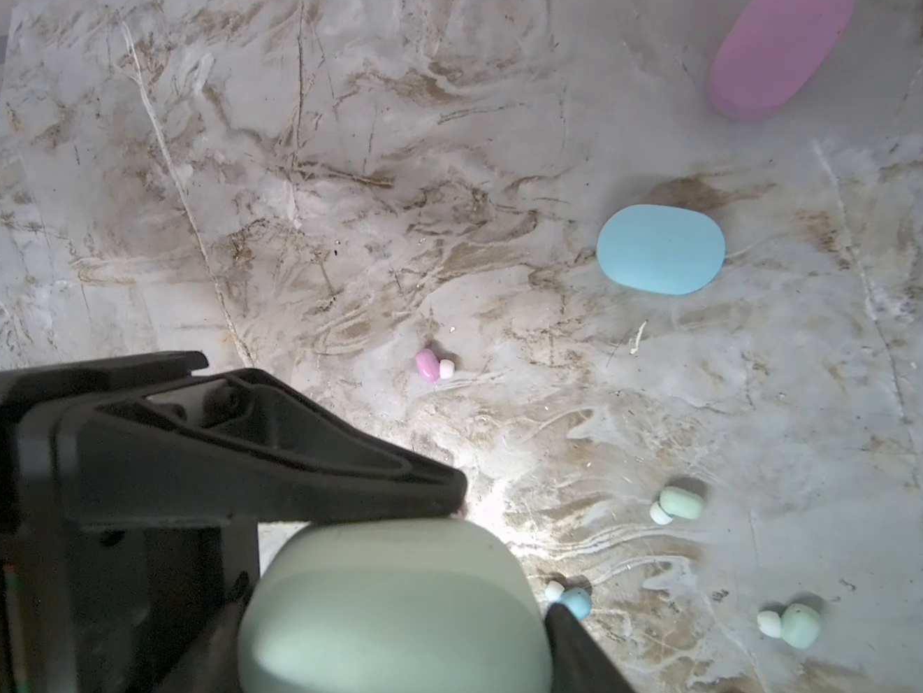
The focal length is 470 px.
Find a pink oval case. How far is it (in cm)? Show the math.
Location: (784, 36)
Edge pixels: (742, 11), (817, 68)
Size in the image = √((817 − 742)² + (68 − 11)²) = 94 px
True size ≈ 4.1 cm
Depth = focal length × true size ÷ size in the image = 470 × 4.1 ÷ 94 = 20.5 cm
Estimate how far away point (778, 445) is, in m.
0.251
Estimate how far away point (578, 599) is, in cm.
28.7
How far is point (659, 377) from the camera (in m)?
0.270
